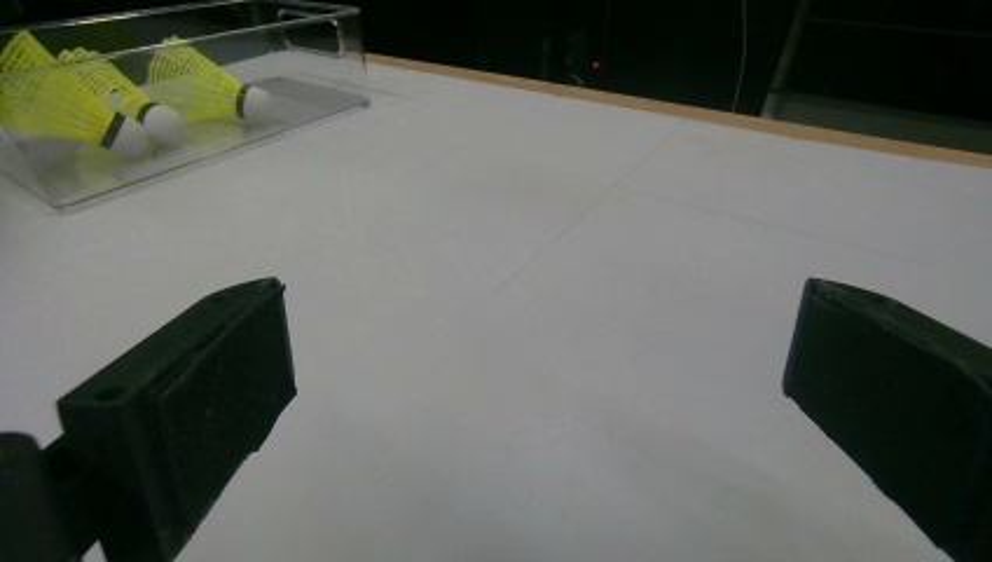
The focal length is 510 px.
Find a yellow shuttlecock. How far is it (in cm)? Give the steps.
Pixel: (190, 85)
Edges: (153, 61), (251, 120)
Size in the image = sqrt((251 - 153)^2 + (120 - 61)^2) = 114 px
Actual size ≈ 7.1 cm
Depth = focal length * actual size / size in the image = 510 * 7.1 / 114 = 31.8 cm
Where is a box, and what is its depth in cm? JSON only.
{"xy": [279, 45], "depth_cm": 36.5}
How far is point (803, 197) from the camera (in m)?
0.305
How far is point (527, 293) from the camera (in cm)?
23.1
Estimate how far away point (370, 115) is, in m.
0.429
